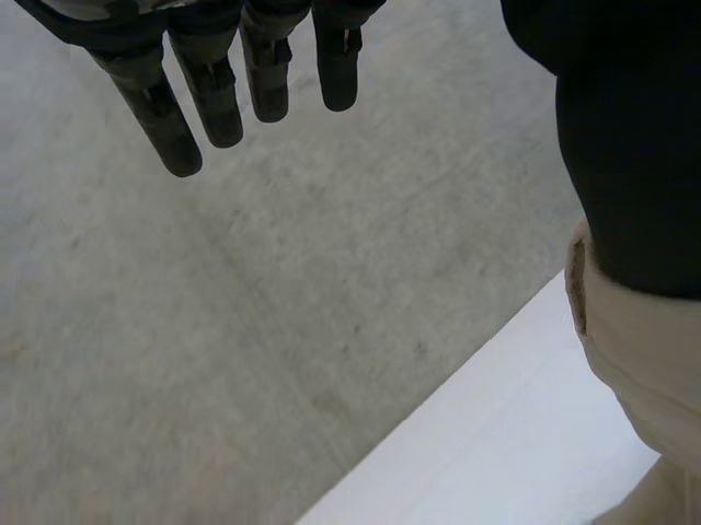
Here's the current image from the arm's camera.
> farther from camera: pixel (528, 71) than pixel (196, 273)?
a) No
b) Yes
b)
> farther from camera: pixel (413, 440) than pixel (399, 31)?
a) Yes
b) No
b)
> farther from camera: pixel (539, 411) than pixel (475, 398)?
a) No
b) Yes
a)
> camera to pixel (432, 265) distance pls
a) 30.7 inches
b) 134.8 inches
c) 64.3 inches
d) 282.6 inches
a)
